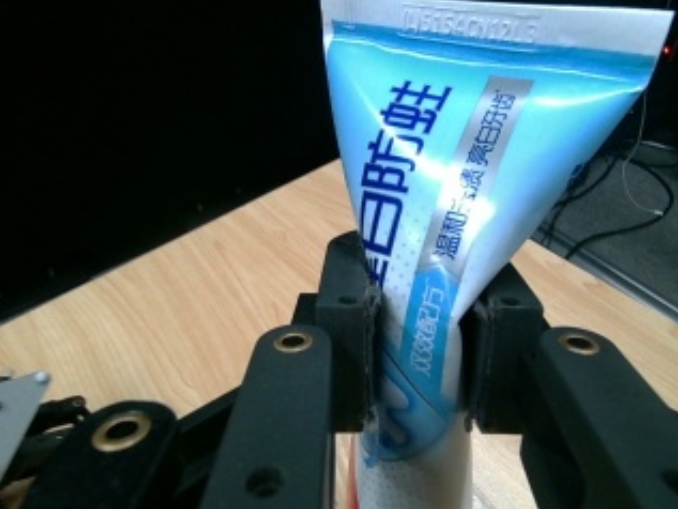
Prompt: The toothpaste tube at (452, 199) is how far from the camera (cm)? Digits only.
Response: 7.8

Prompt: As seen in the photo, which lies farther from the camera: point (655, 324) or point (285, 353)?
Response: point (655, 324)

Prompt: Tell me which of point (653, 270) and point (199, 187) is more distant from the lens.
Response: point (653, 270)

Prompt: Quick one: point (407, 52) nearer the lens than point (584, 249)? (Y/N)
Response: Y

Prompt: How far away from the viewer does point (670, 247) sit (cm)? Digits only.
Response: 123.9

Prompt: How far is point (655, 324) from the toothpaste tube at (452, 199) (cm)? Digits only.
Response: 37.4

